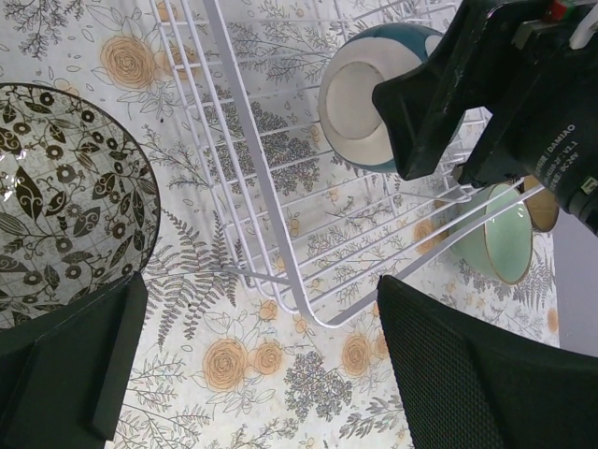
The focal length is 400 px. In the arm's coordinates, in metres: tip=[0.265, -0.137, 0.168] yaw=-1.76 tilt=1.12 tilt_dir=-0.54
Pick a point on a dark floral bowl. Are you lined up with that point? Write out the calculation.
Dark floral bowl: pixel (16, 200)
Spot straight below the gripper: (130, 280)
Offset right in the picture: about -0.072 m
Offset up in the picture: about 0.043 m
Picture right, in the arm's axes = (cos(yaw), sin(yaw)) = (cos(-1.76), sin(-1.76)) = (-0.188, -0.982)
Picture up, in the arm's axes = (-sin(yaw), cos(yaw)) = (0.982, -0.188)
Move = offset right * picture right + offset up * picture up = -0.072 * (-0.188, -0.982) + 0.043 * (0.982, -0.188) = (0.056, 0.063) m
Goal = tip + move = (0.265, -0.137) + (0.056, 0.063) = (0.321, -0.074) m
Length of the move = sqrt(0.056^2 + 0.063^2) = 0.084 m
Lined up (within 0.02 m)? 0.084 >= 0.02, so no
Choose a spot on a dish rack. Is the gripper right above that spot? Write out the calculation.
Dish rack: pixel (291, 276)
Spot straight below the gripper: (130, 280)
Offset right in the picture: about 0.060 m
Offset up in the picture: about 0.001 m
Picture right, in the arm's axes = (cos(yaw), sin(yaw)) = (cos(-1.76), sin(-1.76)) = (-0.188, -0.982)
Picture up, in the arm's axes = (-sin(yaw), cos(yaw)) = (0.982, -0.188)
Move = offset right * picture right + offset up * picture up = 0.060 * (-0.188, -0.982) + 0.001 * (0.982, -0.188) = (-0.010, -0.059) m
Goal = tip + move = (0.265, -0.137) + (-0.010, -0.059) = (0.255, -0.196) m
Length of the move = sqrt((-0.010)^2 + (-0.059)^2) = 0.060 m
Lined up (within 0.02 m)? 0.060 >= 0.02, so no
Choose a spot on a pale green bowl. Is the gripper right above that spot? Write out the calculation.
Pale green bowl: pixel (491, 261)
Spot straight below the gripper: (130, 280)
Offset right in the picture: about 0.374 m
Offset up in the picture: about 0.021 m
Picture right, in the arm's axes = (cos(yaw), sin(yaw)) = (cos(-1.76), sin(-1.76)) = (-0.188, -0.982)
Picture up, in the arm's axes = (-sin(yaw), cos(yaw)) = (0.982, -0.188)
Move = offset right * picture right + offset up * picture up = 0.374 * (-0.188, -0.982) + 0.021 * (0.982, -0.188) = (-0.050, -0.371) m
Goal = tip + move = (0.265, -0.137) + (-0.050, -0.371) = (0.215, -0.508) m
Length of the move = sqrt((-0.050)^2 + (-0.371)^2) = 0.374 m
Lined up (within 0.02 m)? 0.374 >= 0.02, so no
